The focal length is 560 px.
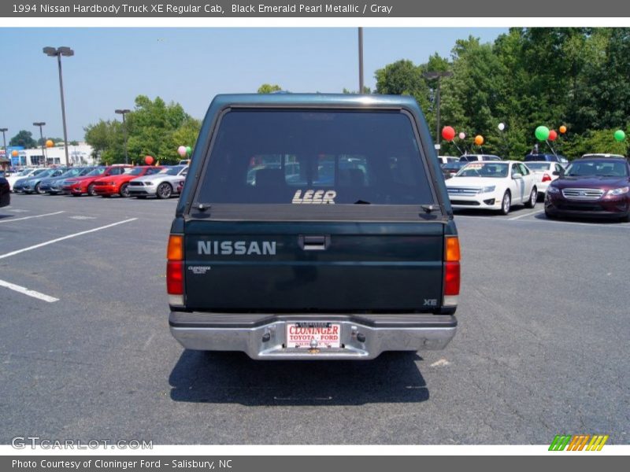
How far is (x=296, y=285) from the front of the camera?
363cm

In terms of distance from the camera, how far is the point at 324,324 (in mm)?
3623

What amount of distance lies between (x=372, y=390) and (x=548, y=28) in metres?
49.4

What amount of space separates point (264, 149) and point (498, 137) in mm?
46471

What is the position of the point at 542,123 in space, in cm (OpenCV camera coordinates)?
(1817, -897, 4456)

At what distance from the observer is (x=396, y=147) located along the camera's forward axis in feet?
13.3

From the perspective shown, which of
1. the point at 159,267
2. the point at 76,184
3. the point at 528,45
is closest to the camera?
the point at 159,267

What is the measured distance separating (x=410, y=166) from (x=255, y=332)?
1.59m

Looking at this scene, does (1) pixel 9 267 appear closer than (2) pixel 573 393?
No

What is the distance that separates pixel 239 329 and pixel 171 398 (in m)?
0.96

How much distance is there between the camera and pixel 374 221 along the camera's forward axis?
3600mm

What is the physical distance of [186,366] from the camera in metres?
4.66

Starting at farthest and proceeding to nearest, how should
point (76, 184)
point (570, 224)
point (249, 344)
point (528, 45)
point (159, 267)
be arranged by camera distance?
point (528, 45) > point (76, 184) > point (570, 224) > point (159, 267) > point (249, 344)

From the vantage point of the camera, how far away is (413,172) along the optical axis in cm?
394

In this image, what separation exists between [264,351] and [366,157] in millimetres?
1573

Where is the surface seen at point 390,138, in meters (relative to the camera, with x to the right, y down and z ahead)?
(0.55, -0.71, 4.05)

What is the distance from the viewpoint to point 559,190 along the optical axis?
46.3ft

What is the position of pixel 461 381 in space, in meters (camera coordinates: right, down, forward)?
(1.14, 1.13, 4.34)

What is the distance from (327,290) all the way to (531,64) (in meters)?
49.7

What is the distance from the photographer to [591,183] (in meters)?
13.8

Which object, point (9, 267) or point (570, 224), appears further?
point (570, 224)

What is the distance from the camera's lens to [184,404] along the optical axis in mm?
3943

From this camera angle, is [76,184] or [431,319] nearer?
[431,319]
